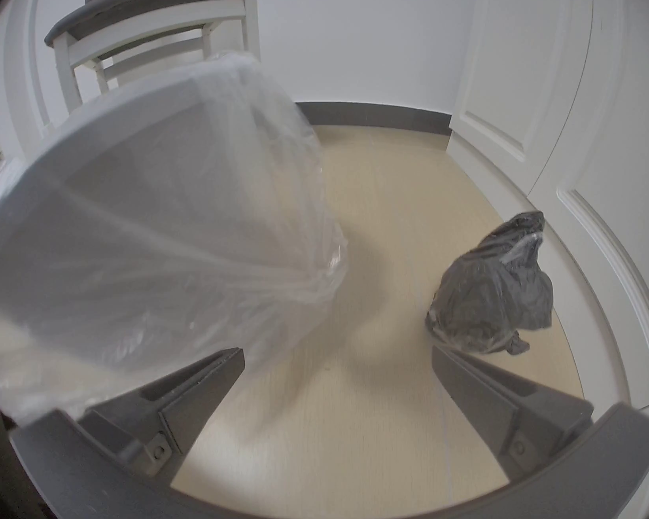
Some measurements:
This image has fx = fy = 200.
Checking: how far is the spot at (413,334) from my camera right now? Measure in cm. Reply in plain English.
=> The camera sees the spot at (413,334) at a depth of 22.8 centimeters.
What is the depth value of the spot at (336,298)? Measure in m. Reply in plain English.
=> The camera is separated from the spot at (336,298) by 0.264 meters.
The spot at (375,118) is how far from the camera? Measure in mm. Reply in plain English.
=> The spot at (375,118) appears at a camera distance of 693 millimeters.
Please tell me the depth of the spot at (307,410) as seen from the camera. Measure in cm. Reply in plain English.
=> Seen from the camera, the spot at (307,410) lies at a depth of 18.3 centimeters.
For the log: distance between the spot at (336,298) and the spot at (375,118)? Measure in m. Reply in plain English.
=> The vector from the spot at (336,298) to the spot at (375,118) has a length of 0.767 meters.
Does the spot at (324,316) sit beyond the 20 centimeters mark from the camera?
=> yes
